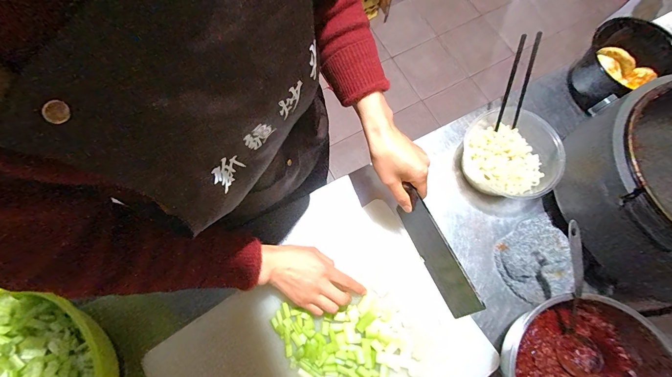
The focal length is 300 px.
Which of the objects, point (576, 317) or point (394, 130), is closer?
point (394, 130)

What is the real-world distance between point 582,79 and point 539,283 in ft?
1.45

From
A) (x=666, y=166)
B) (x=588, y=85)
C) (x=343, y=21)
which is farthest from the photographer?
(x=588, y=85)

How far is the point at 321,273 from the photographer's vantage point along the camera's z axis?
0.44 m

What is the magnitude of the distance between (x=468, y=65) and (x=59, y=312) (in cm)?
192.4

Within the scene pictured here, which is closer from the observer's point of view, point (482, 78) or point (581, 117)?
point (581, 117)

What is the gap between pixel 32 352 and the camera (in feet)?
1.38

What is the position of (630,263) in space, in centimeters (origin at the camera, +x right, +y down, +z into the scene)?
(41.9, 10.8, 42.1)

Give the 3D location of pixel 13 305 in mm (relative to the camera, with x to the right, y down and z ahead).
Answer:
(-484, 176, 445)

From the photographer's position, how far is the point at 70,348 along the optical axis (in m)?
0.43

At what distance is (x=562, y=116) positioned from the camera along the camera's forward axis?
0.62 m

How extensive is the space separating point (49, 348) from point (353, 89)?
572 mm

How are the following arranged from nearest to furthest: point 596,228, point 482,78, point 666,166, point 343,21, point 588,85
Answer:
point 343,21, point 596,228, point 666,166, point 588,85, point 482,78

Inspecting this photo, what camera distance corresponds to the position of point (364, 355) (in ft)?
1.49

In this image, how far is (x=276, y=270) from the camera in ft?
1.43

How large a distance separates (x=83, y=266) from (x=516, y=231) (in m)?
0.63

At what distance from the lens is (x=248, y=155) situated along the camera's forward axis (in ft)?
0.94

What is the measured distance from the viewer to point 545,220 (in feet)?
1.80

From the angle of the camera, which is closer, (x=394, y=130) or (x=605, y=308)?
(x=394, y=130)

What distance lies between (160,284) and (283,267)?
6.16 inches

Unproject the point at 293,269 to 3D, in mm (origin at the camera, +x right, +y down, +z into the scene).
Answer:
(-63, 120, 438)

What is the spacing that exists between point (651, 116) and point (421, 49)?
1.35 metres

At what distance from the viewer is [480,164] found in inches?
21.11
